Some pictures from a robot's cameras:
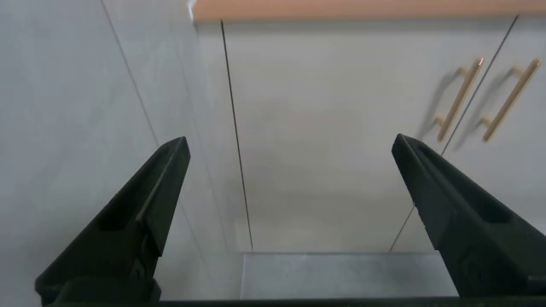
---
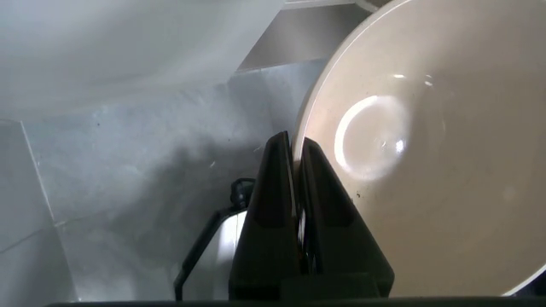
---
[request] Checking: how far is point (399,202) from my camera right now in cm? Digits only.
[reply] 17.1
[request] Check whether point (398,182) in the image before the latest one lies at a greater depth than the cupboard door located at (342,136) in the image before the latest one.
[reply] yes
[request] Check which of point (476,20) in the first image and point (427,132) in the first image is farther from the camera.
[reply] point (427,132) in the first image
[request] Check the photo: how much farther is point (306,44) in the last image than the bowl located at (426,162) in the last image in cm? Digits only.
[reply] 44.1
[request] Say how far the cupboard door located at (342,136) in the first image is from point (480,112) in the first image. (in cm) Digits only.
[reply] 22.1
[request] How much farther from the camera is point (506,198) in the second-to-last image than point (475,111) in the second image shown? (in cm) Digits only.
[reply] 44.8
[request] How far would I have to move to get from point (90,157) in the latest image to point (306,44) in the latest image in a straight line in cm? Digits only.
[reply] 53.3
